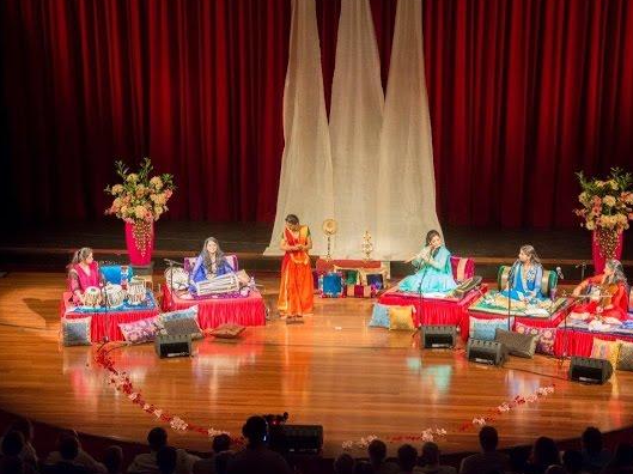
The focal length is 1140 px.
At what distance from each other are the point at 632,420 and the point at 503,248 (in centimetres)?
515

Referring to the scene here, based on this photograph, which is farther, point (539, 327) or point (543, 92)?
point (543, 92)

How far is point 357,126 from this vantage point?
14345 mm

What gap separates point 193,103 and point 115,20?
1.50 m

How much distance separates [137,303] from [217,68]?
16.0ft

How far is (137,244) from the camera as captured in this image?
13379mm

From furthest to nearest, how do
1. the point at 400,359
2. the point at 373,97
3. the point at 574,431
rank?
the point at 373,97 > the point at 400,359 > the point at 574,431

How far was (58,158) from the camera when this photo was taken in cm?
1590

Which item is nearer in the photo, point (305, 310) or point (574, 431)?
point (574, 431)

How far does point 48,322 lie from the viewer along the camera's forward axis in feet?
39.7

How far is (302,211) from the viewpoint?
14.6 metres

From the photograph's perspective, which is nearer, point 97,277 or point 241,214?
point 97,277

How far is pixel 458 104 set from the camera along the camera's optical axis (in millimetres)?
15050

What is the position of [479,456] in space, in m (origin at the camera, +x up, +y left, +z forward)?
(-1.34, -1.00, 6.98)

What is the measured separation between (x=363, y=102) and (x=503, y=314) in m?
4.27

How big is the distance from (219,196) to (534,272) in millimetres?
5735

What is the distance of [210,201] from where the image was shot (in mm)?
15823

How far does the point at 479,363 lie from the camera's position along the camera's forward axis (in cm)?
1071

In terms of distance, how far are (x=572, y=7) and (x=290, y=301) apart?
556cm

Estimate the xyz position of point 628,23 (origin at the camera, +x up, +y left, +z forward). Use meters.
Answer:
(2.70, -3.95, 14.43)

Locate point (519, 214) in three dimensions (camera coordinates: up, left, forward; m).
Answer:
(0.30, -2.73, 15.31)

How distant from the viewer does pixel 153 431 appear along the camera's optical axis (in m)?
7.00

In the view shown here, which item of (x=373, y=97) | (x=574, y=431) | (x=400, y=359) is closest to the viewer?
(x=574, y=431)
